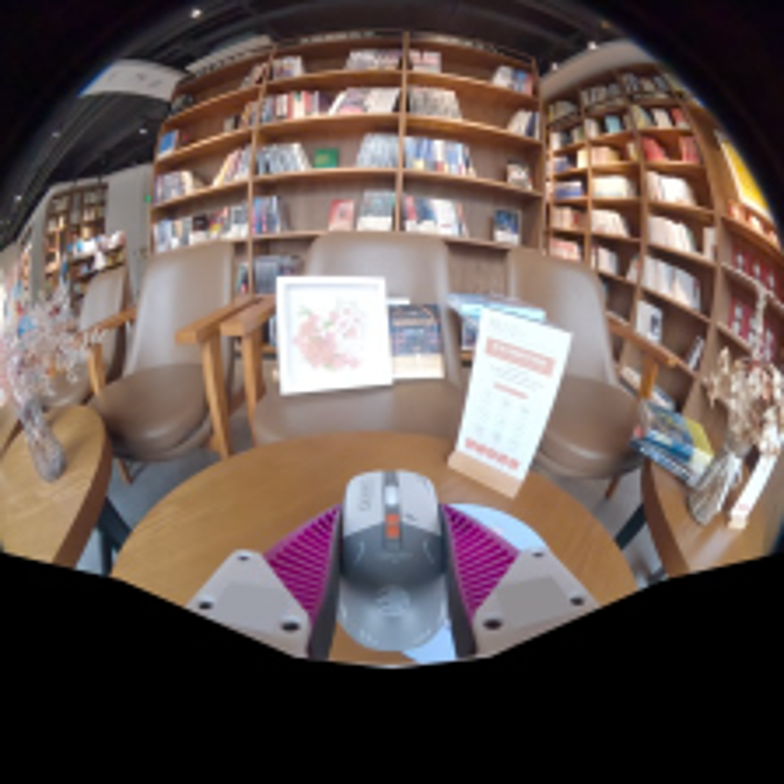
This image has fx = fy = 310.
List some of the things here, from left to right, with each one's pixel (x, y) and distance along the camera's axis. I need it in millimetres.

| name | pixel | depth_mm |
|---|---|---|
| brown leather armchair | [173, 390] | 713 |
| white framed floral picture | [334, 330] | 749 |
| book | [341, 218] | 1670 |
| book | [376, 211] | 1477 |
| brown leather armchair | [411, 267] | 871 |
| book | [414, 330] | 837 |
| book | [467, 306] | 638 |
| book | [505, 222] | 1581 |
| white menu sign | [516, 379] | 315 |
| brown leather armchair | [593, 421] | 693 |

